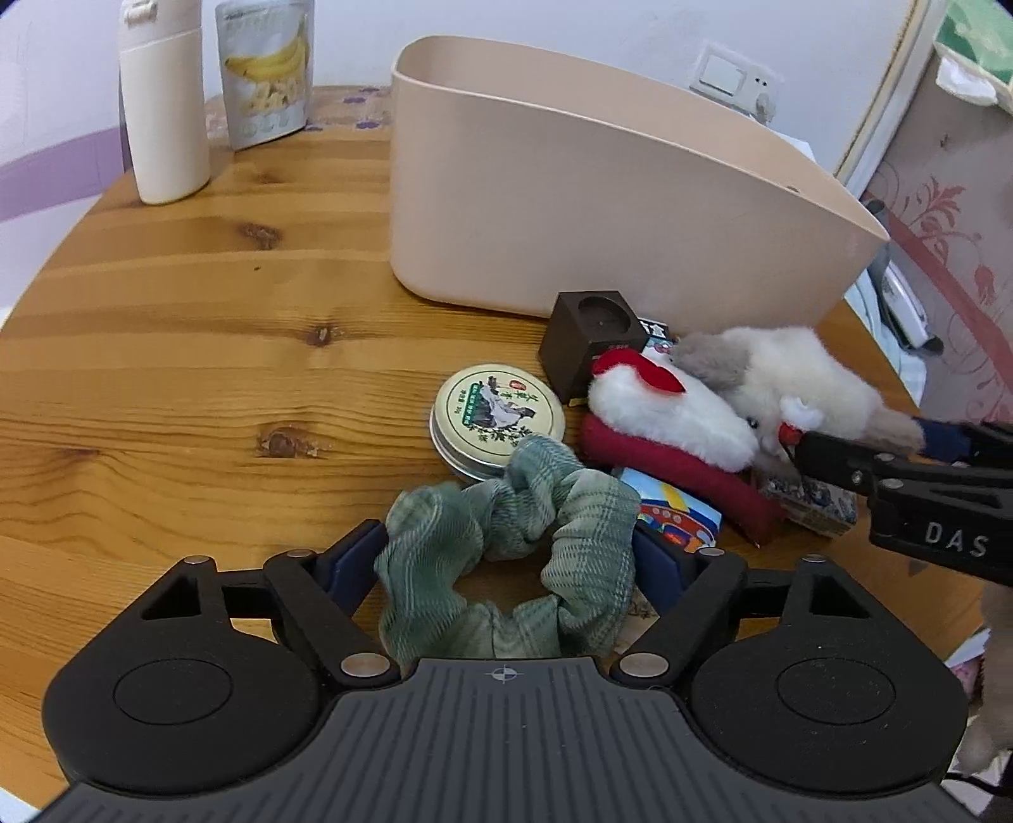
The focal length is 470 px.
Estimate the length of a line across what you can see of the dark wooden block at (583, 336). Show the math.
Real size ≈ 4.9 cm
Edge pixels: (544, 369), (625, 301)
Apparent size = √((625 - 544)² + (369 - 301)²) = 106 px
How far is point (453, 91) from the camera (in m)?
0.141
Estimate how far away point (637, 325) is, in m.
0.197
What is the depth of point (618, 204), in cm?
17.9
